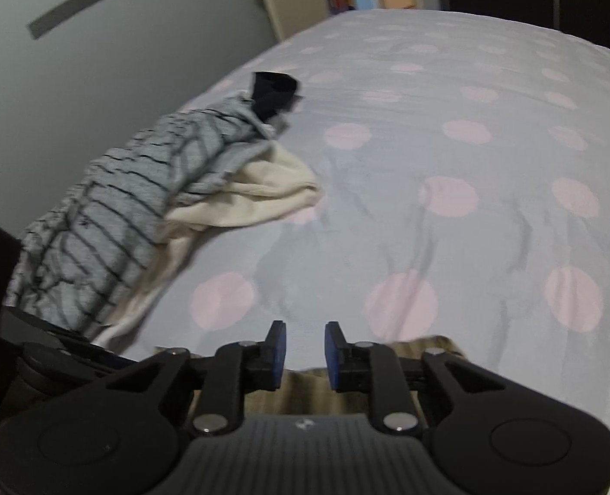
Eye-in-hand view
Which of these two is further from the camera: point (284,108), point (500,273)?
A) point (500,273)
B) point (284,108)

B)

Is point (415,194) nearer to the camera than point (555,249), or the other way round?
A) point (415,194)
B) point (555,249)

B)

How far apart, point to point, are point (415,194) and point (500,273)?
A) 17.5 inches
B) 5.2 inches
C) 9.5 inches
D) 32.0 inches

B)

So how far away from us is point (384,111) in this picture?
A) 3.5 inches
B) 18.4 inches
C) 6.1 inches
D) 10.6 inches

B)

